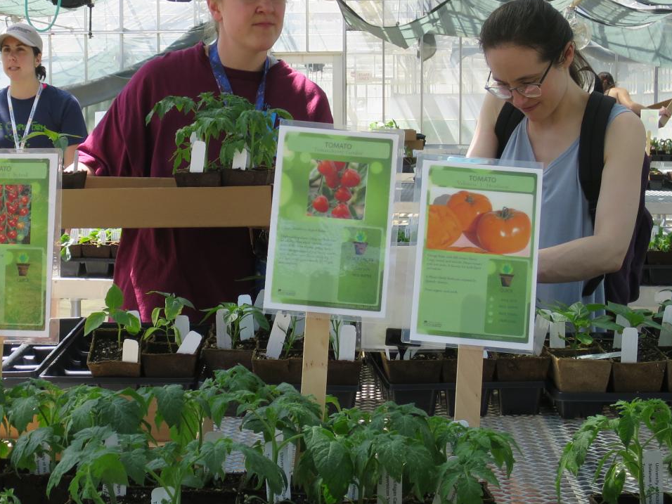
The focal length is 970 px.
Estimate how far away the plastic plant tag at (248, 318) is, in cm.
198.4
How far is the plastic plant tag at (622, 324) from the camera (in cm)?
190.1
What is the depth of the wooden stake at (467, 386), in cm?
137.4
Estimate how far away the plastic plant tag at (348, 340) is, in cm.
178.6
